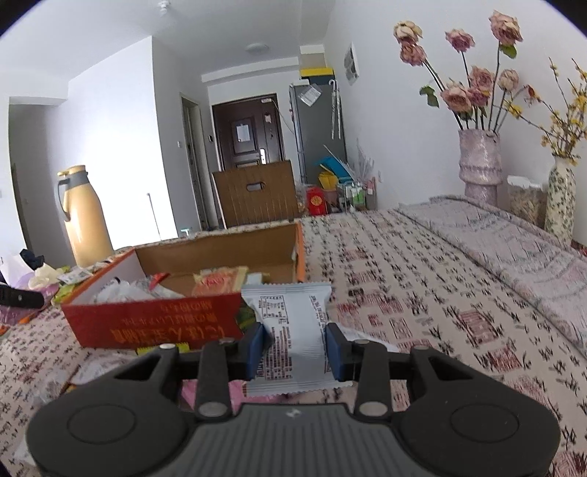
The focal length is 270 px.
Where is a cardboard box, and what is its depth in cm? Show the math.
Position in the image: (255, 194)
Endpoints: (219, 200), (295, 189)
Size in the image = √((295 - 219)² + (200 - 189)²) = 77 px
Physical size ≈ 37.2 cm
Distance = focal length × physical size / size in the image = 270 × 37.2 / 77 = 130.4 cm
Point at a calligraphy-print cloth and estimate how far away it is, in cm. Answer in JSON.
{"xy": [404, 287], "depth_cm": 34.7}
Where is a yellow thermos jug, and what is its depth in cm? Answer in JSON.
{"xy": [86, 229], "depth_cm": 62.8}
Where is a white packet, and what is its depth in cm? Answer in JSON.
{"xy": [292, 312], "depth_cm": 14.4}
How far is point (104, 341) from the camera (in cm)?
28.0
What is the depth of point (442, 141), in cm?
94.5
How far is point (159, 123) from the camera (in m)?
2.391
